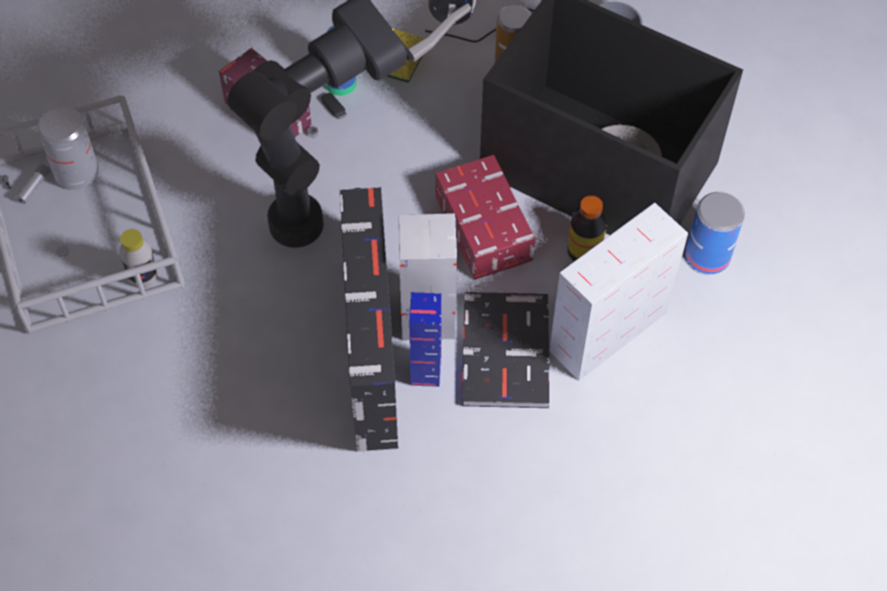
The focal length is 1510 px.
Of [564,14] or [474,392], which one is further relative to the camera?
[564,14]

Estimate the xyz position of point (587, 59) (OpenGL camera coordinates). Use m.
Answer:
(0.213, 0.350, -2.242)

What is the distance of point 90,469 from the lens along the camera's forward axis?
6.613 ft

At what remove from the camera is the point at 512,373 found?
207.4cm

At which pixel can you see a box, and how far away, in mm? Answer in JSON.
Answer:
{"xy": [485, 217], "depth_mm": 2151}

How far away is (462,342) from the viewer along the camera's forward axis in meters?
2.117

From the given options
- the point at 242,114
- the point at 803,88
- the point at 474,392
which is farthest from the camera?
the point at 803,88

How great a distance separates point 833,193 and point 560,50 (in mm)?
459

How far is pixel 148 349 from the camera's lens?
2.109 meters

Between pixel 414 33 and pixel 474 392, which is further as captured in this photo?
pixel 414 33

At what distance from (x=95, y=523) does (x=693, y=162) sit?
3.063 feet

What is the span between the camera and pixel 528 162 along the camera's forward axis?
217.5 cm

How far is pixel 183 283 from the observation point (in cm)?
215.7

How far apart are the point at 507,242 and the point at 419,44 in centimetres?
30.3

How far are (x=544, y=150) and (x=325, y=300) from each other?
375 millimetres

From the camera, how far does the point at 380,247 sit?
197.0cm

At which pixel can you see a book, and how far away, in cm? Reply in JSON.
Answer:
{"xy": [505, 350], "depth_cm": 209.3}

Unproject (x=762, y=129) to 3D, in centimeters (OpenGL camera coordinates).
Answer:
(48.7, 25.3, -231.0)

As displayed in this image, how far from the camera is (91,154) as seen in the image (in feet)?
7.255
